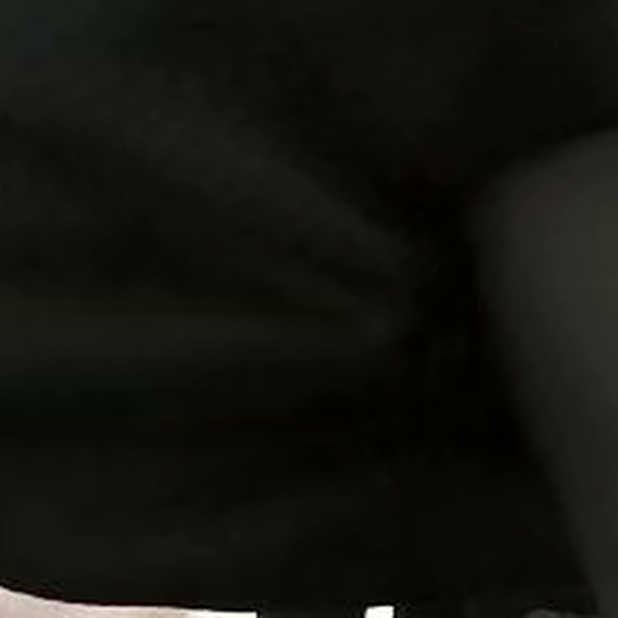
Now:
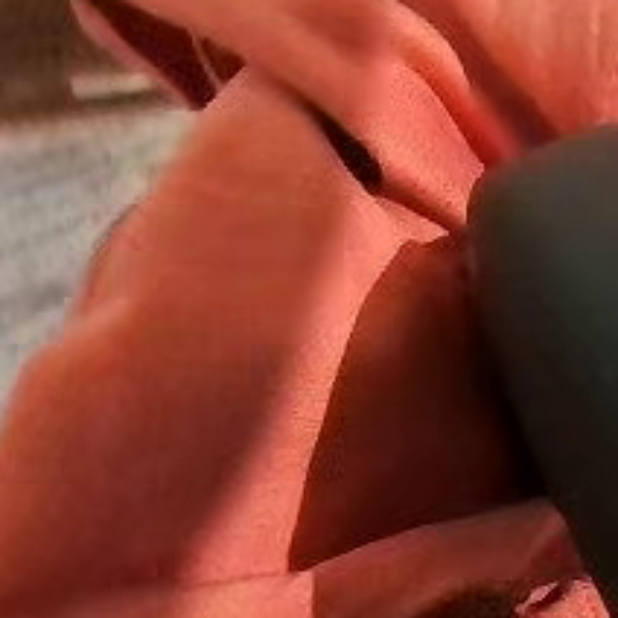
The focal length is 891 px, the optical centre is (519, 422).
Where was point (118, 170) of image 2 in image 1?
hidden
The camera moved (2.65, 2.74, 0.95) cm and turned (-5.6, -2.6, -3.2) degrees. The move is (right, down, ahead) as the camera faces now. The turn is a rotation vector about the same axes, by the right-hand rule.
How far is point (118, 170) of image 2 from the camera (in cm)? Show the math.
Match in image 1: hidden, so can't triangulate
Depth ≈ 73.0 cm
